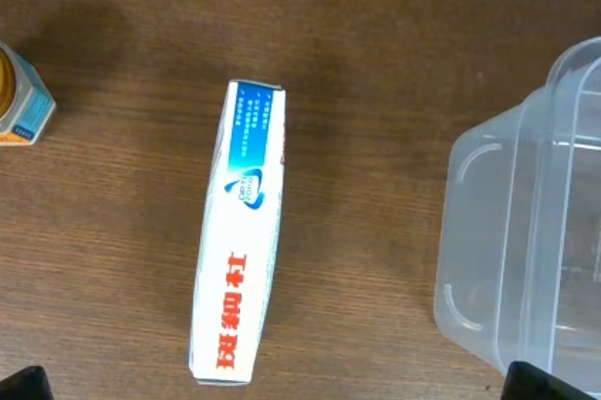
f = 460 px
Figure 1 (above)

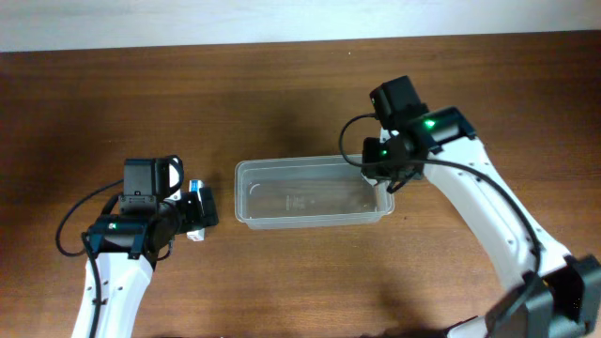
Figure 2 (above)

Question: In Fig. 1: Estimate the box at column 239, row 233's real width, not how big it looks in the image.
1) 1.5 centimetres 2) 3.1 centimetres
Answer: 2

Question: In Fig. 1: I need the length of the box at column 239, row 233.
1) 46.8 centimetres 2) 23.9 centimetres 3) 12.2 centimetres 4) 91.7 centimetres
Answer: 3

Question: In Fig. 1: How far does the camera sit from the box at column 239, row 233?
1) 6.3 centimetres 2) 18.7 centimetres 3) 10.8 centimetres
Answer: 2

